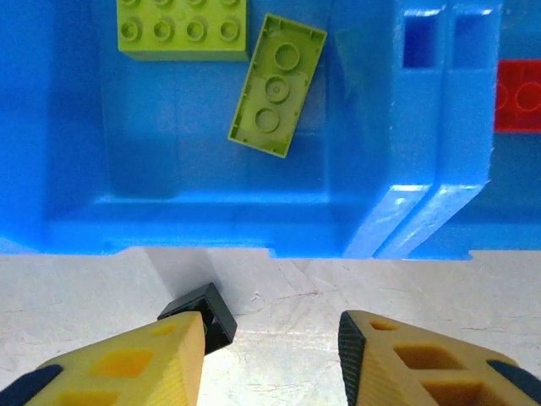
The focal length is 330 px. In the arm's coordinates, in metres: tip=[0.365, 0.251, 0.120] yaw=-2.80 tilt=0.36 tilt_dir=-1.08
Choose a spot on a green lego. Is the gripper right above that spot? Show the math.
Green lego: pixel (290, 46)
Where the gripper would land: (280, 246)
Error right in the picture: about 0.007 m
Error up in the picture: about 0.106 m
Picture right, in the arm's axes = (cos(yaw), sin(yaw)) = (cos(-2.80), sin(-2.80)) = (-0.942, -0.335)
Picture up, in the arm's axes = (-sin(yaw), cos(yaw)) = (0.335, -0.942)
Move = error right * picture right + error up * picture up = 0.007 * (-0.942, -0.335) + 0.106 * (0.335, -0.942) = (0.029, -0.102) m
Goal = tip + move = (0.365, 0.251) + (0.029, -0.102) = (0.394, 0.149) m
Length of the move = sqrt(0.029^2 + (-0.102)^2) = 0.106 m
Lined up (within 0.02 m)? 0.106 >= 0.02, so no
